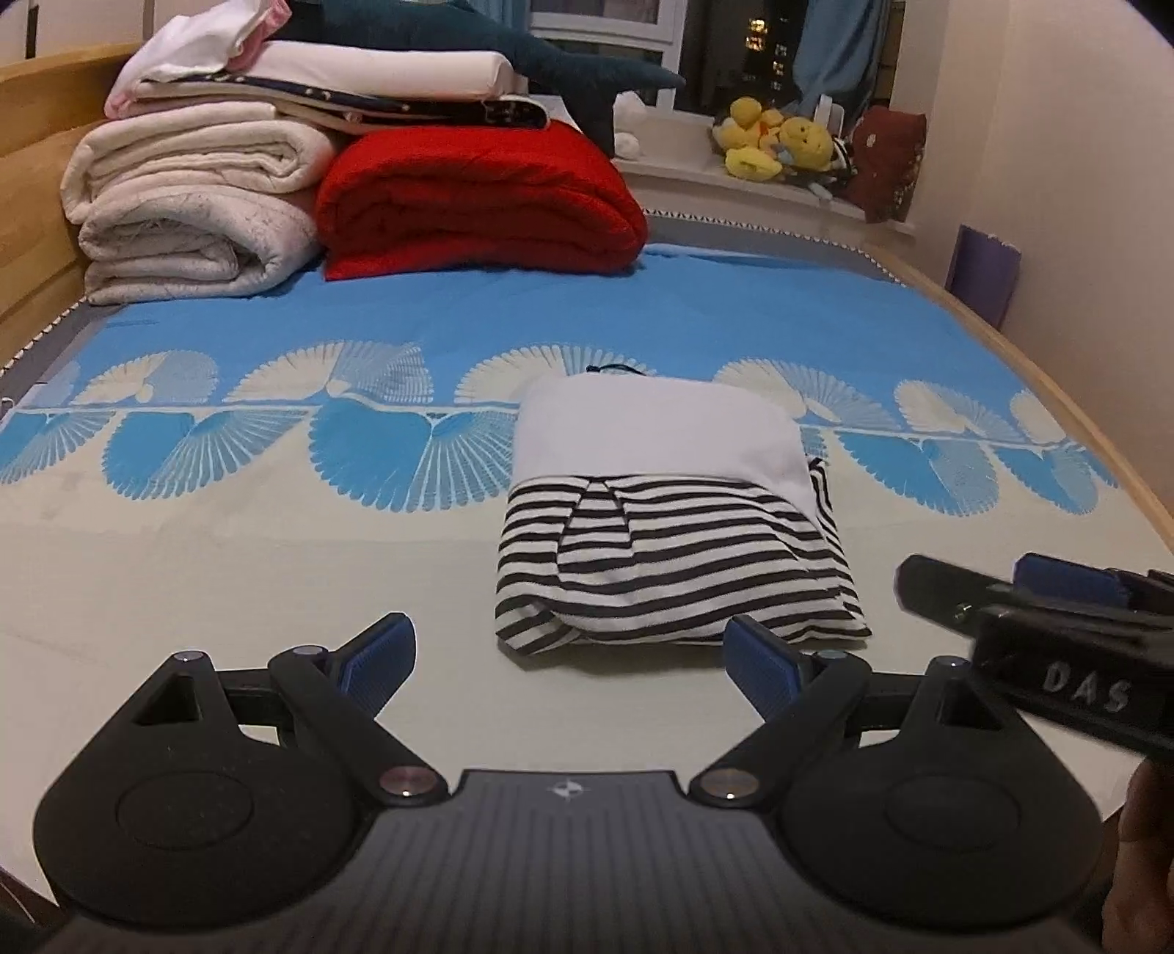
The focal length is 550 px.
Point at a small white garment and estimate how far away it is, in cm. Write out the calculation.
Position in the image: (585, 425)
Edges: (517, 421), (806, 460)
Span in pixels = sqrt((806 - 517)^2 + (460 - 421)^2) = 292 px
True span ≈ 25.2 cm
Distance from the camera = focal length * true span / span in pixels = 550 * 25.2 / 292 = 47.5 cm
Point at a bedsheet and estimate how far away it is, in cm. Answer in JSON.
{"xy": [238, 478], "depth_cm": 47.1}
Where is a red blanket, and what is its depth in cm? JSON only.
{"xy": [417, 197], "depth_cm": 76.9}
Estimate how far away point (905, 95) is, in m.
1.150
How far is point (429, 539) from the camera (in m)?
0.440
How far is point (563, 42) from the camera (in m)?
1.570
